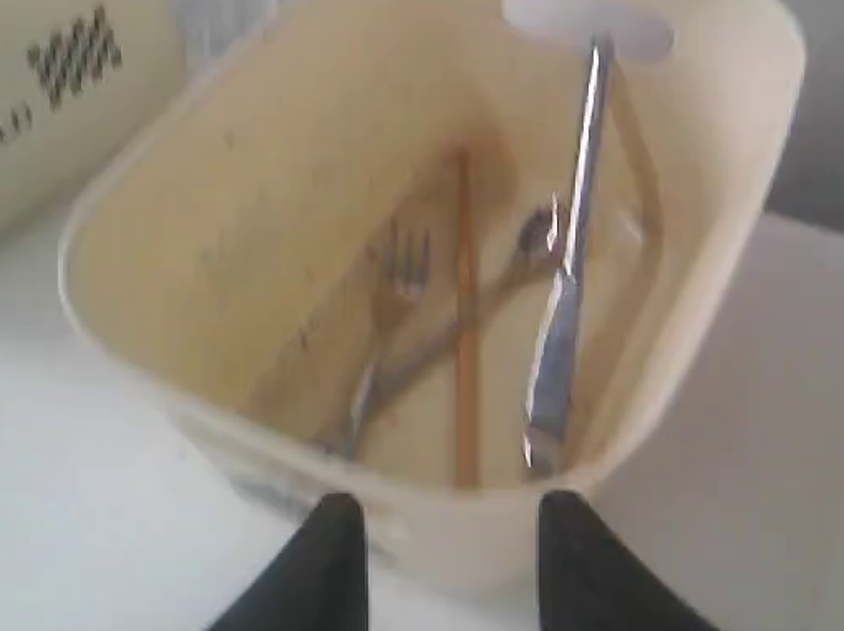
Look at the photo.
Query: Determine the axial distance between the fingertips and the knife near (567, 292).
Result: 28 centimeters
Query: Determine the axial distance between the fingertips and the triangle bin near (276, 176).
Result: 22 centimeters
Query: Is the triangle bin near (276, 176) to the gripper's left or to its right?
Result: Left
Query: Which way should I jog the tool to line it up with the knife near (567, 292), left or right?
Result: Right
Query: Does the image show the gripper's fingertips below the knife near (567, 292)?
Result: Yes
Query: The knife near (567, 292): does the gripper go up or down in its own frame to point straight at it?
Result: Down
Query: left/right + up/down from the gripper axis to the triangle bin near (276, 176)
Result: 6 centimeters to the left, 2 centimeters up
